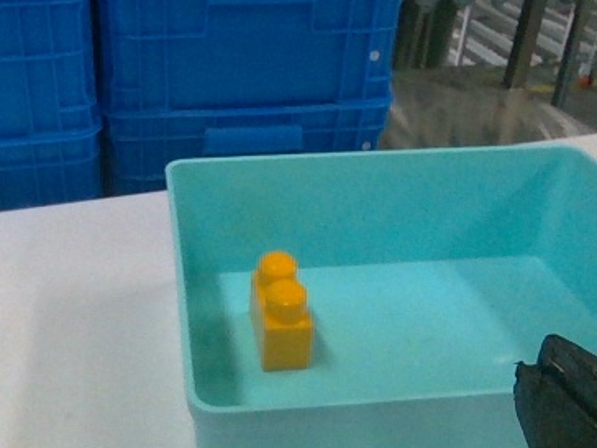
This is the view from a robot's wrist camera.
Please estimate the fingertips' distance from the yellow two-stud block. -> The yellow two-stud block sits 333 millimeters from the gripper's fingertips.
